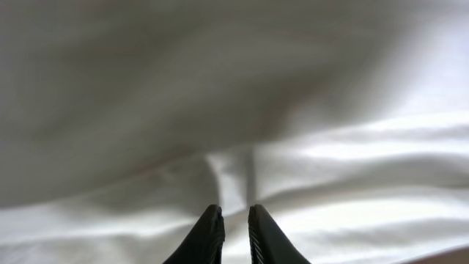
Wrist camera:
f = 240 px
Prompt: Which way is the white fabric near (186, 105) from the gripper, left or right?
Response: Left

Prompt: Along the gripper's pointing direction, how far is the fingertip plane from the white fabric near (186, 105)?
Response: Roughly 0.8 centimeters

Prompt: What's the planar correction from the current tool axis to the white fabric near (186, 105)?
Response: Left by 1.6 centimeters; up by 4.4 centimeters

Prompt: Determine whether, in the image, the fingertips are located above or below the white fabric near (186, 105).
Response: Below

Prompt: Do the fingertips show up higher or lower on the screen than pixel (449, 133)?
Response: Lower

